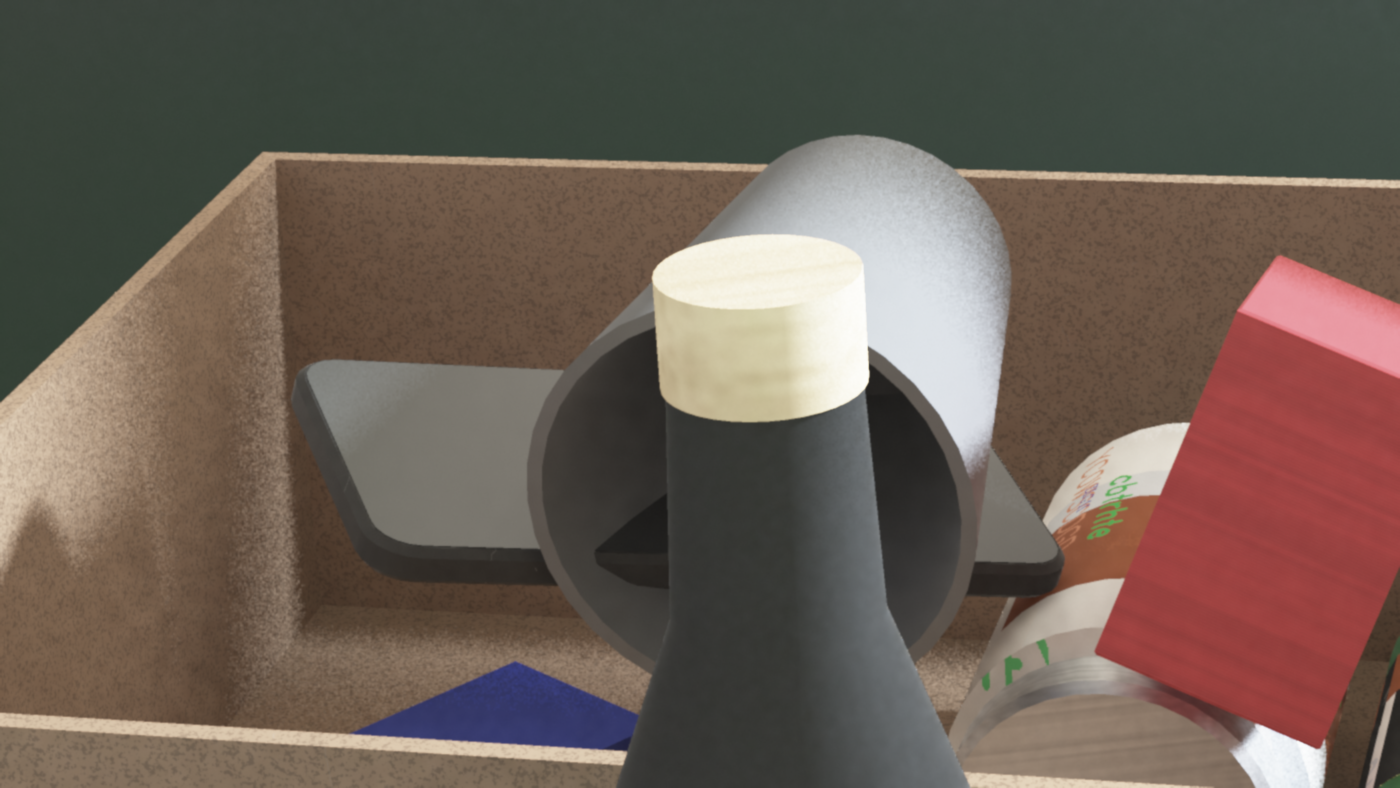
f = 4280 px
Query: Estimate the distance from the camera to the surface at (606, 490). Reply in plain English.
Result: Estimated at 84.3 cm.
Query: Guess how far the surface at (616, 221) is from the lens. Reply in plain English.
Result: Maybe 100.2 cm.
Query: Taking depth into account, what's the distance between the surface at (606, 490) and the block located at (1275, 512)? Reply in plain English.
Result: Close to 14.5 cm.
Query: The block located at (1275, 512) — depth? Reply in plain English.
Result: About 76.4 cm from the camera.
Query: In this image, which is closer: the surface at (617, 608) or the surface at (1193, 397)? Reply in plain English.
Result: Should be the surface at (617, 608).
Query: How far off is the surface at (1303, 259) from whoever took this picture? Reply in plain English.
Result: Its depth is about 96.3 cm.
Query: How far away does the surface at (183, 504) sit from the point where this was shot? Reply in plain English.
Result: The surface at (183, 504) sits about 97.0 cm away.
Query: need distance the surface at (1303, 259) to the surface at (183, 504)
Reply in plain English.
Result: Approximately 25.9 cm.
